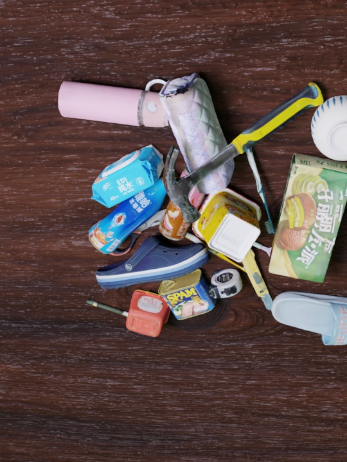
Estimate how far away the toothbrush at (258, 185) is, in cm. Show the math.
Edge pixels: (248, 148), (271, 234)
Actual span across the view: about 17.0 cm
Apparent span = sqrt((271 - 248)^2 + (234 - 148)^2) = 89 px
Focal length: about 590 px
Depth = focal length * actual span / apparent span = 590 * 17.0 / 89 = 112.7 cm
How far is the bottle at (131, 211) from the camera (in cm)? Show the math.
Edge pixels: (94, 247), (163, 183)
Actual span across the view: about 18.7 cm
Apparent span = sqrt((163 - 94)^2 + (247 - 183)^2) = 94 px
Depth = focal length * actual span / apparent span = 590 * 18.7 / 94 = 117.4 cm
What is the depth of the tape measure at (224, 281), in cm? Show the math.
Edge pixels: (209, 285), (242, 285)
Actual span across the view: about 7.0 cm
Apparent span = 242 - 209 = 33 px
Depth = focal length * actual span / apparent span = 590 * 7.0 / 33 = 125.2 cm
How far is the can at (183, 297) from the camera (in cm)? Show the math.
Edge pixels: (162, 297), (207, 282)
Actual span across the view: about 10.3 cm
Apparent span = sqrt((207 - 162)^2 + (297 - 282)^2) = 47 px
Depth = focal length * actual span / apparent span = 590 * 10.3 / 47 = 129.3 cm
